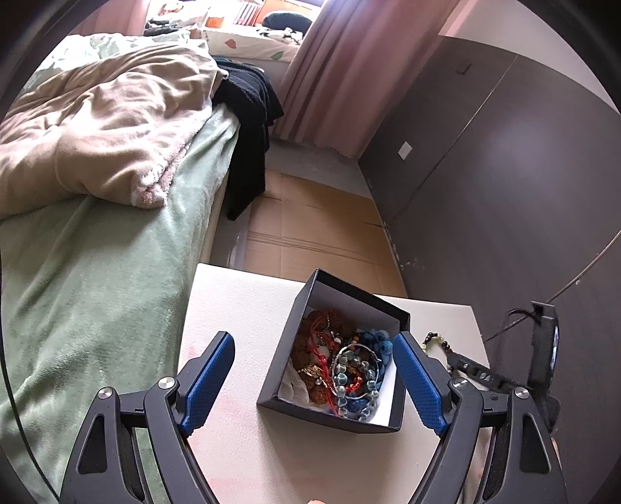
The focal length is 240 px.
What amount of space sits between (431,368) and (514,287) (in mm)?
732

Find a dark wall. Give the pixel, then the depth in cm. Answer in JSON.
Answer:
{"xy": [505, 175], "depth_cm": 58.3}

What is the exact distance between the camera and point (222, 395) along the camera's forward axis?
167 millimetres

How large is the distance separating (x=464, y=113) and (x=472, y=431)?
119.1 cm

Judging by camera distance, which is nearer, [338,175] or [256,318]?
[256,318]

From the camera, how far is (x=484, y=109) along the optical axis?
0.627m

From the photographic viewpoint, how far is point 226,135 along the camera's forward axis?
0.428 meters

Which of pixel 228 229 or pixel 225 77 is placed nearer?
pixel 225 77

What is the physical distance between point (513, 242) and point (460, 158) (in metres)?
0.441

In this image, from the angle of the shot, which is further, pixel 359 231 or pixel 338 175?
pixel 338 175

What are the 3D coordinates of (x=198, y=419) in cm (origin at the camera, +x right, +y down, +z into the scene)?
(-4.1, 5.4, 6.6)

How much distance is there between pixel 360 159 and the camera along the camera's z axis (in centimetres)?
158.7

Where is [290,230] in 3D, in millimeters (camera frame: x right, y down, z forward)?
(-88, -159, 969)

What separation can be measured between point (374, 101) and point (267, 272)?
47.60 inches

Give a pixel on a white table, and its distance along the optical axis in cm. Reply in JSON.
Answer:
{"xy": [241, 310], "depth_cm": 21.7}

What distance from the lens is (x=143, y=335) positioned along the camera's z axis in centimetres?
16.6

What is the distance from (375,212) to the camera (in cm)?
130.8

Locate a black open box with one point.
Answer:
[289, 326]

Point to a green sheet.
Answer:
(97, 271)

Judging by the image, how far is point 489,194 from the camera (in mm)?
655

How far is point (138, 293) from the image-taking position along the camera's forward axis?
0.181m

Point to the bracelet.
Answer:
(437,341)
